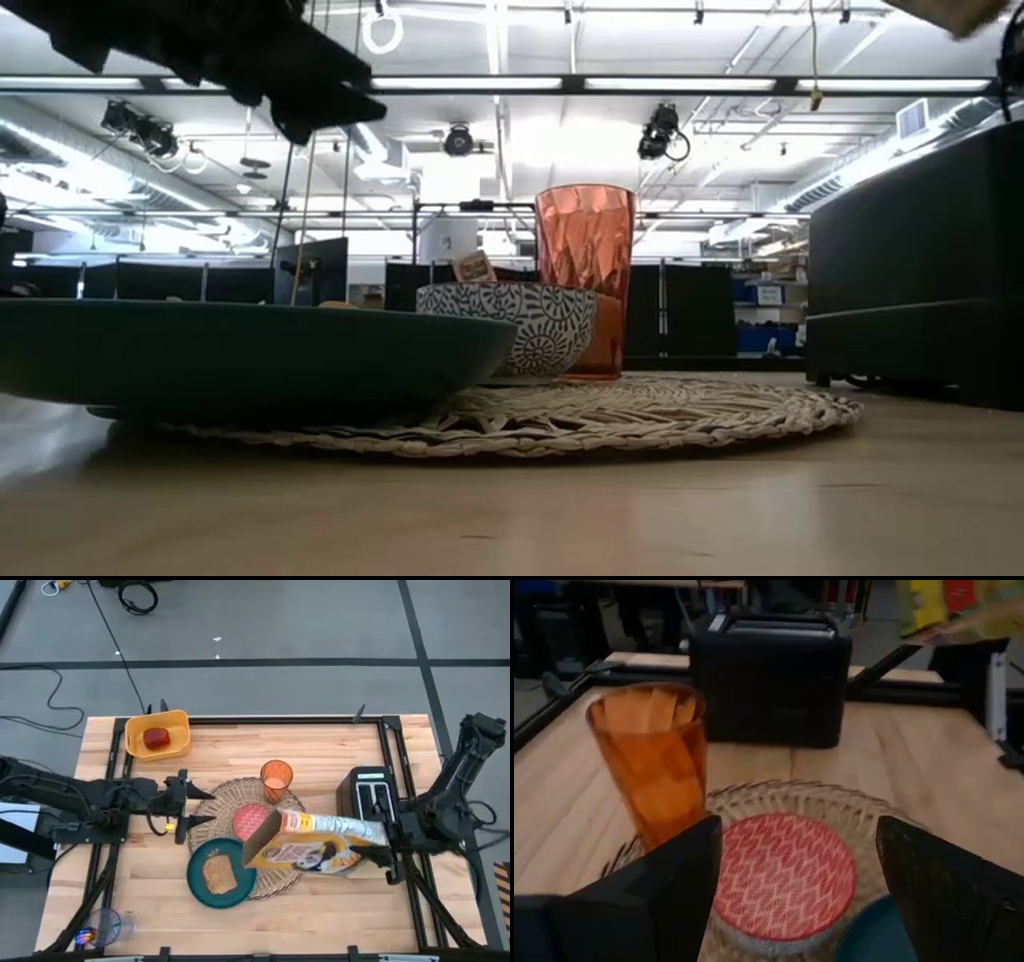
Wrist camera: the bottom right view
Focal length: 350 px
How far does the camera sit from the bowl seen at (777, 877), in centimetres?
roughly 26.7 centimetres
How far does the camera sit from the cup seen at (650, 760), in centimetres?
roughly 24.5 centimetres
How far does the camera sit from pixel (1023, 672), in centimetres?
roughly 321.2 centimetres
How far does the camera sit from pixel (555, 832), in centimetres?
roughly 36.9 centimetres
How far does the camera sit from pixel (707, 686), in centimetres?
roughly 47.0 centimetres
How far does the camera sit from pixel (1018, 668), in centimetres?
roughly 328.2 centimetres
